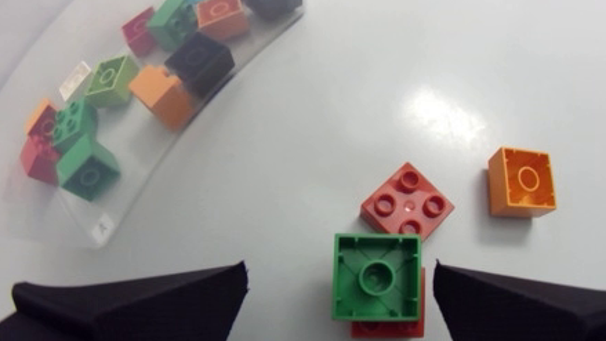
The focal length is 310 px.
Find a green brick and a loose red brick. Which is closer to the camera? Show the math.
Green brick: pixel (377, 272), depth ≈ 11.3 cm
Loose red brick: pixel (406, 202), depth ≈ 13.9 cm
Comparison: 11.3 < 13.9
Closer to the camera: green brick
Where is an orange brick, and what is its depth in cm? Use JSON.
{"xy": [522, 184], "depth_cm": 13.9}
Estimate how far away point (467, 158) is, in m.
0.165
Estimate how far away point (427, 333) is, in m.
0.138
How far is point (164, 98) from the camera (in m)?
0.142
